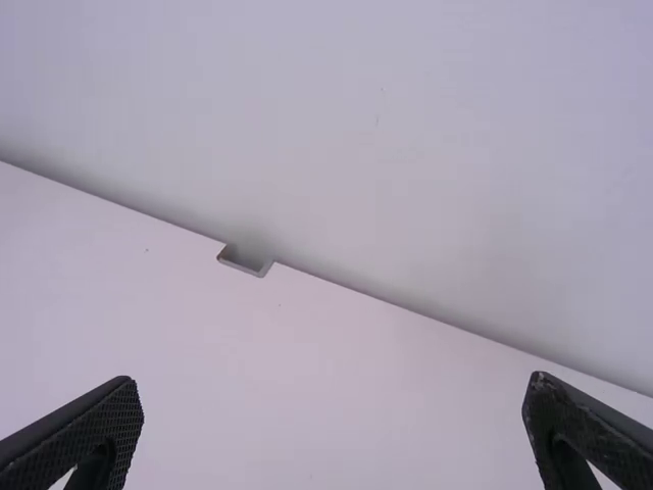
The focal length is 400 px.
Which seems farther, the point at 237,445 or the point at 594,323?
the point at 594,323

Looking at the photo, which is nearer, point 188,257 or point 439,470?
point 439,470

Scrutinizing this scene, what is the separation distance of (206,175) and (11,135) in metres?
0.328

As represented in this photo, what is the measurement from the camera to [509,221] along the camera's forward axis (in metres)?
0.376

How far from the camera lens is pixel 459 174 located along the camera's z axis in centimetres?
36.6

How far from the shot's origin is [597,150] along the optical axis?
0.313m

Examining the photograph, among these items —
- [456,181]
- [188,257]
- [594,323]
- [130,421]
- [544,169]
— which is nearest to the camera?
[130,421]

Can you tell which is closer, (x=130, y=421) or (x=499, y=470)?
(x=130, y=421)

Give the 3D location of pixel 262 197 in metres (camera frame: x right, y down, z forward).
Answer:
(-0.076, -0.061, 0.468)

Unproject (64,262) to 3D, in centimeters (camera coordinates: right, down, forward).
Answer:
(-29.7, 1.5, 44.9)

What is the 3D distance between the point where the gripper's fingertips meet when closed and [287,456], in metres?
0.280

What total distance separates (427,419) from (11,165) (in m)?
0.632

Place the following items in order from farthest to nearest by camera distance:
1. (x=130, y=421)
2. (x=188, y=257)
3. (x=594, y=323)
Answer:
1. (x=188, y=257)
2. (x=594, y=323)
3. (x=130, y=421)

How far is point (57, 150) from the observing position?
1.806 feet

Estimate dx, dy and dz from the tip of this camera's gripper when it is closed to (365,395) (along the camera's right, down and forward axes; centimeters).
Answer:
(3.6, 10.5, 29.0)

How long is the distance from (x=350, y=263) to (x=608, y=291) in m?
0.264

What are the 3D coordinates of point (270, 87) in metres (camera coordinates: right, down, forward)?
(-0.054, -0.155, 0.382)

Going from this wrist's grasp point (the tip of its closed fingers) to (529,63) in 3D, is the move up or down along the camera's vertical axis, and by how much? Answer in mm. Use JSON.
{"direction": "up", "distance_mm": 173}

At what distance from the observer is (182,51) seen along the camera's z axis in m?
0.392

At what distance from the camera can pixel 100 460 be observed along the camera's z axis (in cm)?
8.2

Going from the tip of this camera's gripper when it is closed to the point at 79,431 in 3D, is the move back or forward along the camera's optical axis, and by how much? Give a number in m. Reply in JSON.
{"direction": "back", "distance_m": 0.022}

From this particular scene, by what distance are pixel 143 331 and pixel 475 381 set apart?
34.3 centimetres

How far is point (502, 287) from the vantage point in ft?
1.391

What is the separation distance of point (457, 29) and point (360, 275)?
10.99 inches

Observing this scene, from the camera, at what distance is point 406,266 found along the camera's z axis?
1.491ft

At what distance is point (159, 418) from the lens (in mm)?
344

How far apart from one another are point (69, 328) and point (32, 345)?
3.3 centimetres
